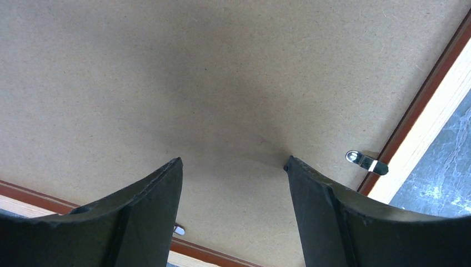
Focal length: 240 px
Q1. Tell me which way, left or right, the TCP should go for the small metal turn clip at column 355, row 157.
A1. Right

